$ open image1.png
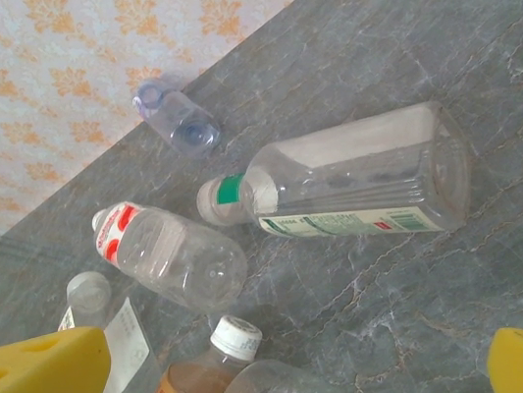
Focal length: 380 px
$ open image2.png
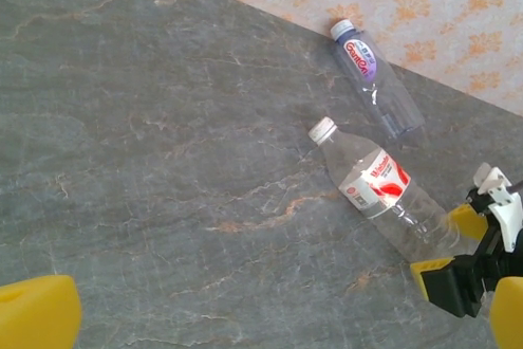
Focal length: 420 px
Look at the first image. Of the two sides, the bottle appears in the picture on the right.
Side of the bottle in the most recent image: right.
